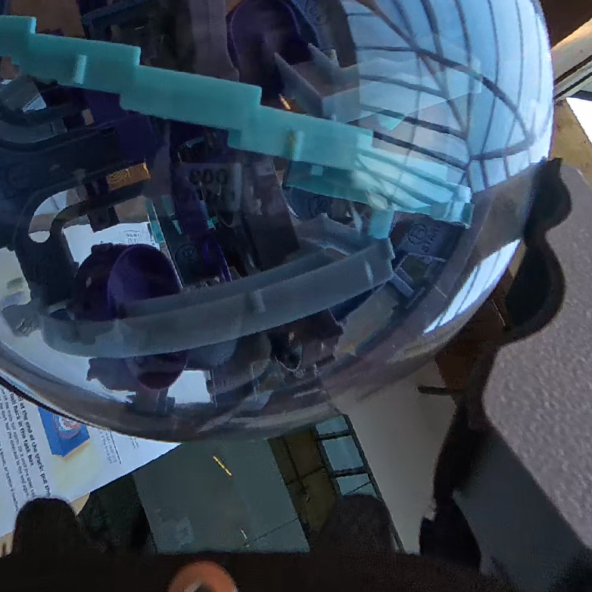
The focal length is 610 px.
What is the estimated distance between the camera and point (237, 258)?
116 mm

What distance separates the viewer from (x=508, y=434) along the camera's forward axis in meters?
0.075

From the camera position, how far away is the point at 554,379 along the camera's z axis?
0.082m

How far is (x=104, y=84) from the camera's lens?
98 millimetres

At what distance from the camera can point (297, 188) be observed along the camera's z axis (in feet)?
0.368
